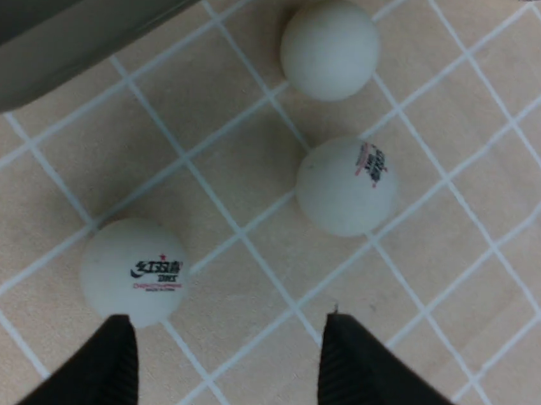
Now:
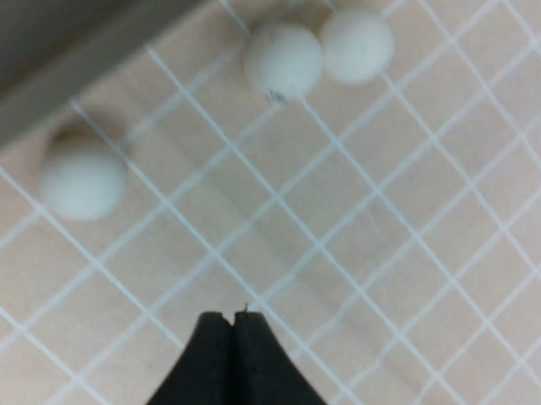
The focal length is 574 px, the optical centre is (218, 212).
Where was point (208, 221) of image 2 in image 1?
[438, 140]
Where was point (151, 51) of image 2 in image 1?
out of view
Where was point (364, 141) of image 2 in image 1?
out of view
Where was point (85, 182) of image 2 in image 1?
[343, 42]
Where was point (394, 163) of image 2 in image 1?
out of view
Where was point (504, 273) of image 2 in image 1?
out of view
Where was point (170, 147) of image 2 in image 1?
[402, 50]
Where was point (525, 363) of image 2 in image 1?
out of view
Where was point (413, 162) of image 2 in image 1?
out of view
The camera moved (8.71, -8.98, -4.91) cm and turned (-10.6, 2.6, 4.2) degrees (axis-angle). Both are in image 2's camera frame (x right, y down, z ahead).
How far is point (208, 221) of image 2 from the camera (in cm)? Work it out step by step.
Same point in image 1: (438, 140)
Lens distortion: small
Corrected for the turn = (438, 140) rotated by (10.6, -2.6, -4.2) degrees = (408, 15)
Parallax in y = 15 − 221 = -206 px
Pixels from centre = 15 − 212 = -197 px
Depth = (focal length × move down − pixels from centre × move ahead) ÷ parallax = (574 × (-8.98) − (-197) × (-4.91)) ÷ (-206) = (-5154.52 − 967.27) ÷ (-206) = -6121.79 ÷ (-206) = 29.7 cm
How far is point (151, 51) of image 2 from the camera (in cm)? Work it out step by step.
Same point in image 1: out of view, so can't triangulate
Depth ≈ 28.4 cm
